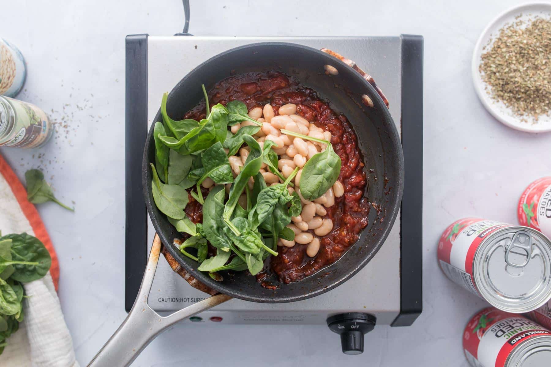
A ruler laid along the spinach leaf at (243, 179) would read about 76mm.
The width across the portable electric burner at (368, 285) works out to 343mm.
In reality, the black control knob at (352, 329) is 41mm wide.
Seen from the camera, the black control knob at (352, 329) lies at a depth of 591mm.
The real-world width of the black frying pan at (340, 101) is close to 238mm.
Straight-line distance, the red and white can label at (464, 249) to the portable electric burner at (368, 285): 104mm.
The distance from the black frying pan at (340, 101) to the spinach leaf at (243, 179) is 142mm.
